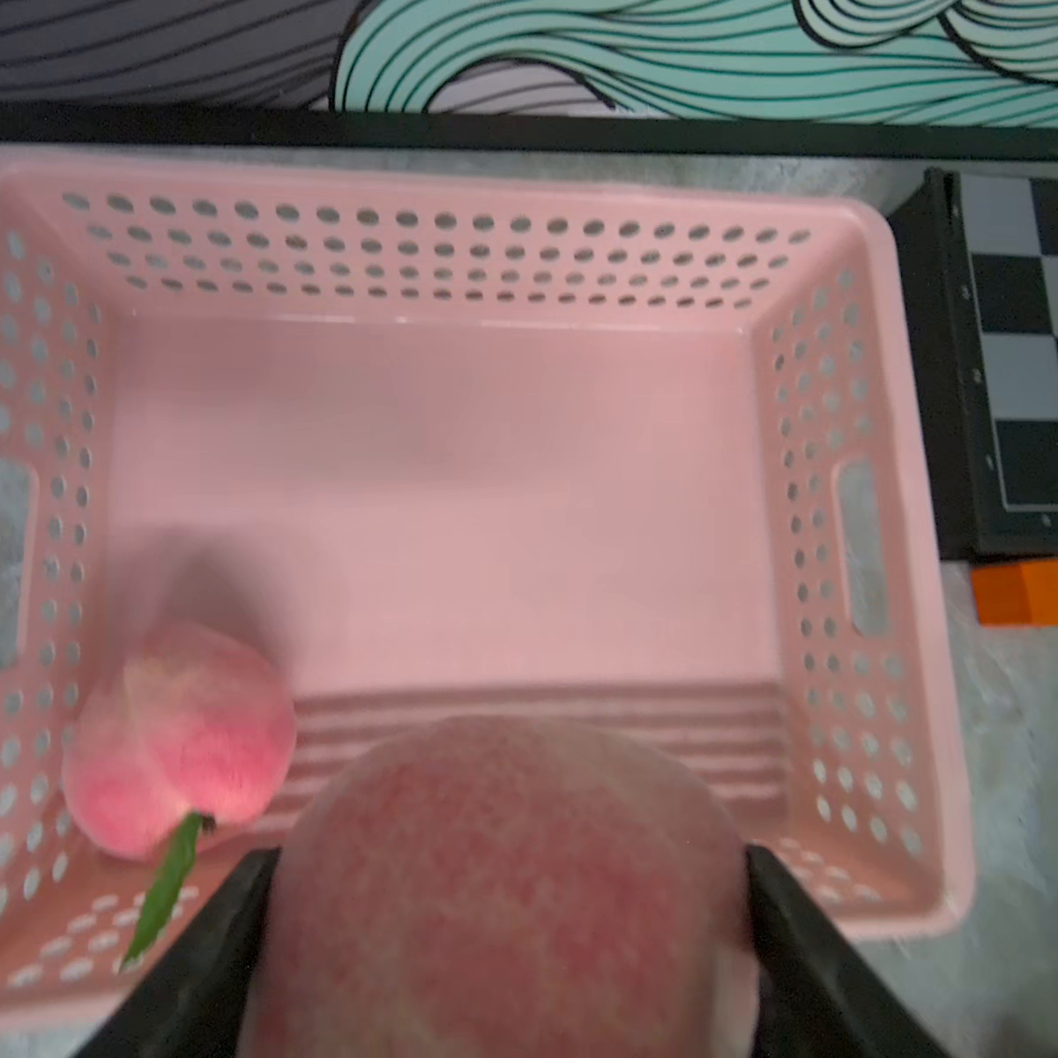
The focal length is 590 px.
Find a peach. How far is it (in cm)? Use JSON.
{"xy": [507, 897], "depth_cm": 7.0}
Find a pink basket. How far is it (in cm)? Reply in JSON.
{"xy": [466, 435], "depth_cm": 29.2}
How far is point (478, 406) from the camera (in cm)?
29.6
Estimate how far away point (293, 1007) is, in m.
0.07
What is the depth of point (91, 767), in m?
0.19
